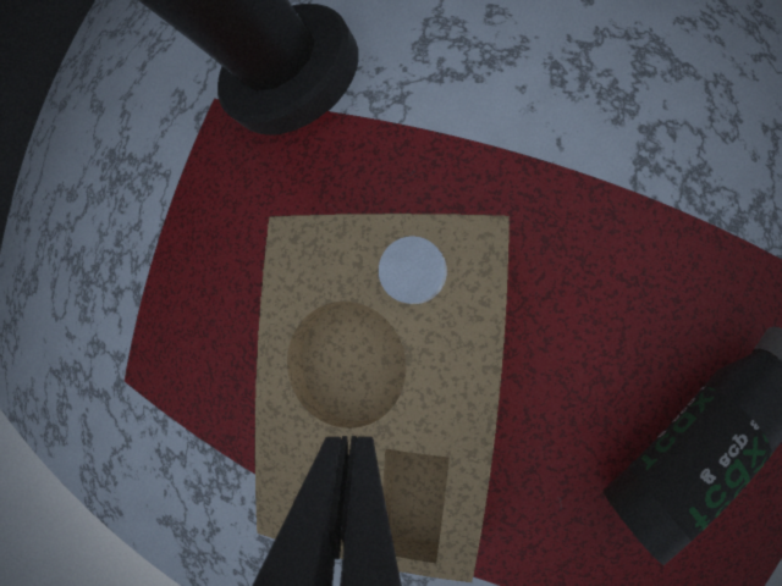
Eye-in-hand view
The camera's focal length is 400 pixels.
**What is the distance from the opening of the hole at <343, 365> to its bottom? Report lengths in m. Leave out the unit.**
0.013

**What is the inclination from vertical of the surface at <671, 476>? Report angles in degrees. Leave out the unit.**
43

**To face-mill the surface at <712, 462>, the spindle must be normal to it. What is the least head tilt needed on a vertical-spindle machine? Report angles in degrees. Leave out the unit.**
26

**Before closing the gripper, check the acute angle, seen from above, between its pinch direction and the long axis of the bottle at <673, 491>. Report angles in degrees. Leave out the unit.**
42

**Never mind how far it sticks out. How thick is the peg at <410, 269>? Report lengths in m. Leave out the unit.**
0.024

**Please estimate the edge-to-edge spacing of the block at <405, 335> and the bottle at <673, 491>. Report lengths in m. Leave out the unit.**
0.051

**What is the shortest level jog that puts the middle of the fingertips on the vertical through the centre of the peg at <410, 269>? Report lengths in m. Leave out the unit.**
0.055

